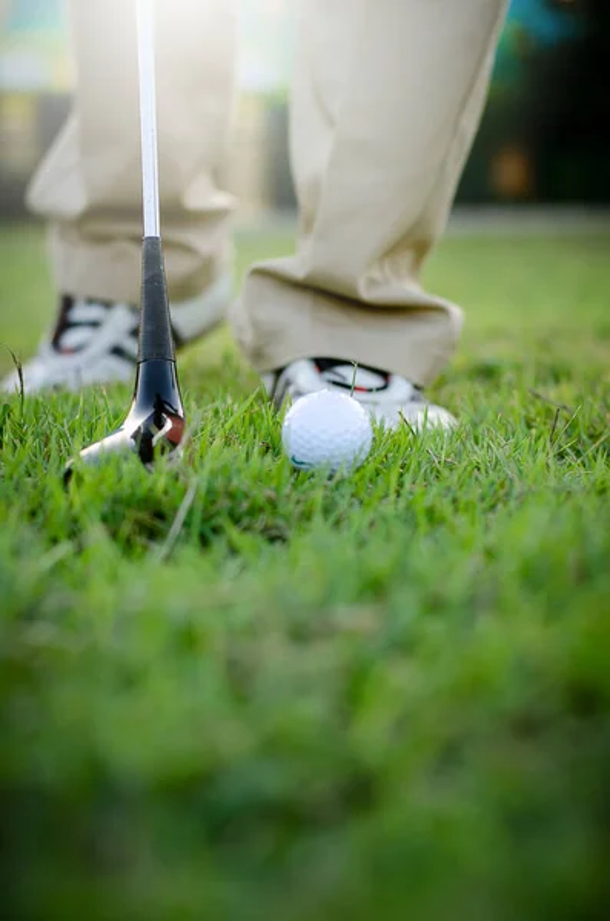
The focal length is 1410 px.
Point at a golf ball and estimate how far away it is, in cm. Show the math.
Pixel: (328, 432)
Edge pixels: (281, 432), (372, 432)
Size in the image = 372 - 281 = 91 px
Real size ≈ 4.4 cm
Distance from the camera = focal length × real size / size in the image = 1410 × 4.4 / 91 = 68.2 cm
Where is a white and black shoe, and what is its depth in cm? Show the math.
Pixel: (363, 389)
Edge pixels: (263, 375), (455, 419)
Size in the image = √((455 - 263)² + (419 - 375)²) = 197 px
Real size ≈ 11.6 cm
Distance from the camera = focal length × real size / size in the image = 1410 × 11.6 / 197 = 83.0 cm
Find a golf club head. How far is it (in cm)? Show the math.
Pixel: (143, 421)
Edge pixels: (66, 484), (177, 378)
Size in the image = √((177 - 66)² + (484 - 378)²) = 153 px
Real size ≈ 7.2 cm
Distance from the camera = focal length × real size / size in the image = 1410 × 7.2 / 153 = 66.4 cm
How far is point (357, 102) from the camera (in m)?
0.805
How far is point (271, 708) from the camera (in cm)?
50.0
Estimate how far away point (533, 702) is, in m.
0.507
